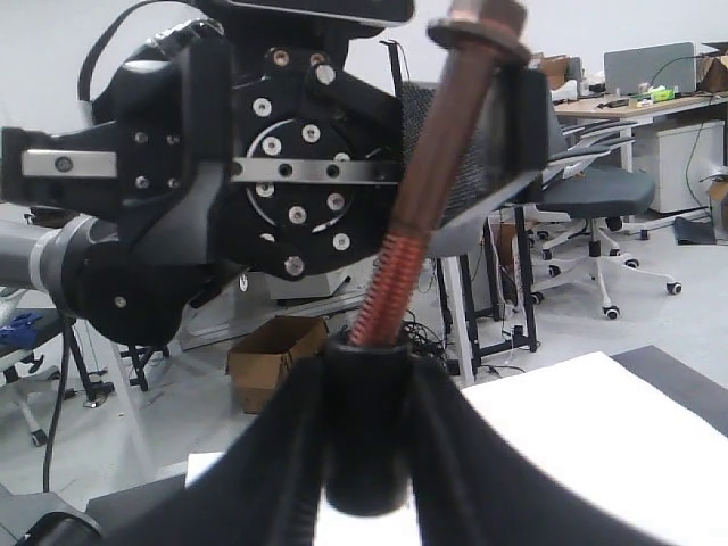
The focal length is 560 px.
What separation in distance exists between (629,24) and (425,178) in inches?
195.91

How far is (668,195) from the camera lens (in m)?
3.387

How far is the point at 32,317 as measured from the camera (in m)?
2.389

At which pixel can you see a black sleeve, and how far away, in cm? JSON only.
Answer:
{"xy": [364, 456], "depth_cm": 10.6}

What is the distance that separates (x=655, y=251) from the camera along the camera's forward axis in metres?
3.063

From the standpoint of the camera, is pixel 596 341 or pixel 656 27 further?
pixel 656 27

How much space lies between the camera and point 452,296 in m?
2.041

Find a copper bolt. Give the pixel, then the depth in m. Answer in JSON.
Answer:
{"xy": [438, 183], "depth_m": 0.103}

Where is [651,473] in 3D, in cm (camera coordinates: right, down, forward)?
(29.5, 23.4, 57.9)

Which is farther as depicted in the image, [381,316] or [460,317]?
[460,317]

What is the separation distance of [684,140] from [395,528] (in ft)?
11.228

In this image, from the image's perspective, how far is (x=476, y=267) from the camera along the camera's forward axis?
2.510 m

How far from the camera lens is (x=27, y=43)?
339.1 cm

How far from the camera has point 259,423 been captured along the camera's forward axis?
0.089 metres

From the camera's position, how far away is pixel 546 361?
2.176 m

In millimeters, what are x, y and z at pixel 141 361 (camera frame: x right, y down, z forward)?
(-1038, 535, 2612)

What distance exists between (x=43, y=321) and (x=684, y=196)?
348.9 centimetres

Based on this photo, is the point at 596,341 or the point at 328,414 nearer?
the point at 328,414

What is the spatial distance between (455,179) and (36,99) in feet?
13.221
